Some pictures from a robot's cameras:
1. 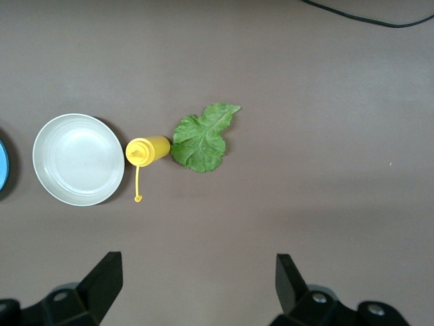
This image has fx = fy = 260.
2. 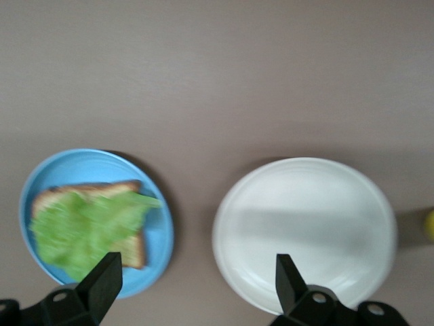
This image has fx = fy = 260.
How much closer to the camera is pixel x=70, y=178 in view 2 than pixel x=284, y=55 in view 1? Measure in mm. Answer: 195 millimeters.
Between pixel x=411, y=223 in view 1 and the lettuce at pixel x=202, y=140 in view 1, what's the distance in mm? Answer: About 489 millimeters.
